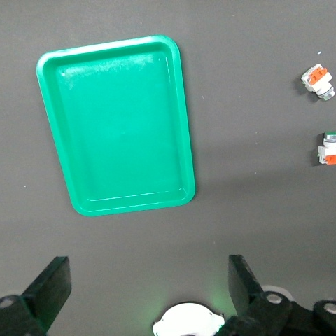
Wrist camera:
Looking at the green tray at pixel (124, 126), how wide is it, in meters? 0.269 meters
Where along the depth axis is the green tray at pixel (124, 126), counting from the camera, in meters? 0.554 meters
